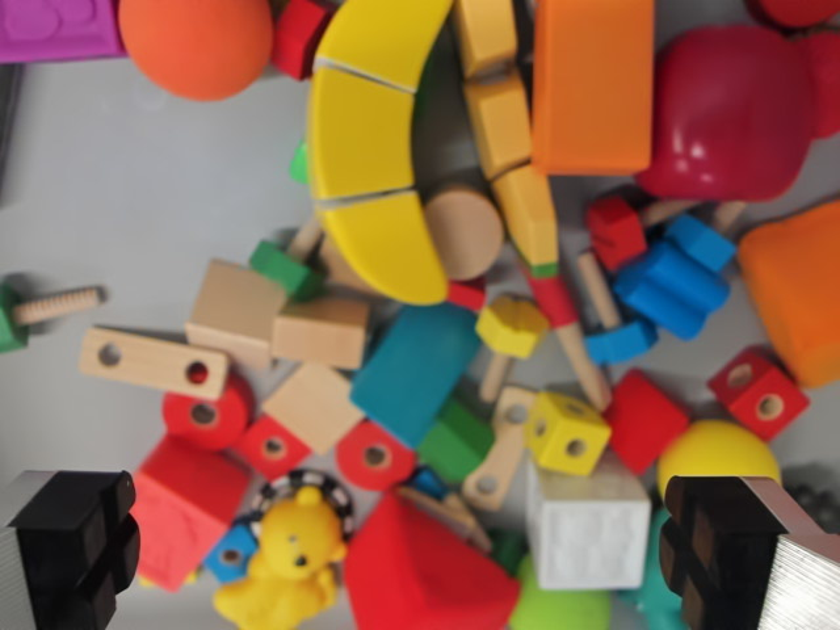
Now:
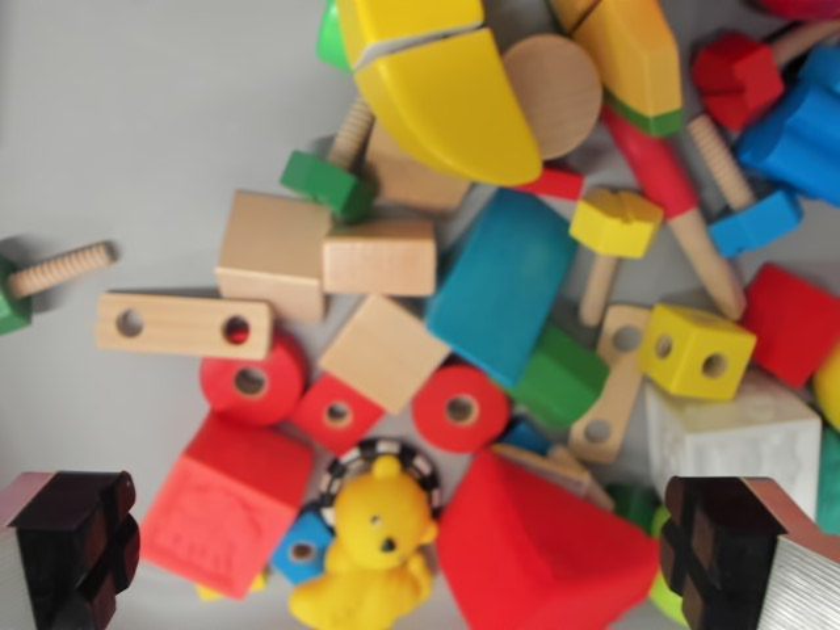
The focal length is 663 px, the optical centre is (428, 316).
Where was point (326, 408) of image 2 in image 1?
[265, 442]
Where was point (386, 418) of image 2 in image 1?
[313, 455]
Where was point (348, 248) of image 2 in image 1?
[294, 326]
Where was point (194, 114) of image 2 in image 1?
[185, 196]
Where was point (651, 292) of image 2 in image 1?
[539, 379]
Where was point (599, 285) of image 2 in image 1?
[496, 372]
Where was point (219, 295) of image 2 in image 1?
[187, 342]
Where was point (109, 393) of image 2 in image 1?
[84, 407]
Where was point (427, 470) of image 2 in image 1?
[343, 501]
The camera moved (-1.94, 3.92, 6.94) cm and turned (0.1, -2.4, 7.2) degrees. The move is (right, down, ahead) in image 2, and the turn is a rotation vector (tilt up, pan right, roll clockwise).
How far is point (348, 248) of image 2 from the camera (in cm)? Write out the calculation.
In image 1: (294, 326)
Lens distortion: small
With the camera's turn undone = (294, 326) rotated by (-0.1, 2.4, -7.2) degrees = (325, 342)
Parallax in y = 342 - 248 = 94 px
Pixels from centre = 342 - 316 = 26 px
Depth = (focal length * move down - pixels from centre * move ahead) / parallax = (663 * 3.92 - 26 * 6.94) / 94 = (2598.96 - 180.44) / 94 = 2418.52 / 94 = 25.7 cm
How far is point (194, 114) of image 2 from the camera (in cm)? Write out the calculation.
In image 1: (185, 196)
Lens distortion: small
With the camera's turn undone = (185, 196) rotated by (-0.1, 2.4, -7.2) degrees = (203, 228)
Parallax in y = 228 - 114 = 114 px
Pixels from centre = 228 - 316 = -88 px
Depth = (focal length * move down - pixels from centre * move ahead) / parallax = (663 * 3.92 - (-88) * 6.94) / 114 = (2598.96 - (-610.72)) / 114 = 3209.68 / 114 = 28.2 cm
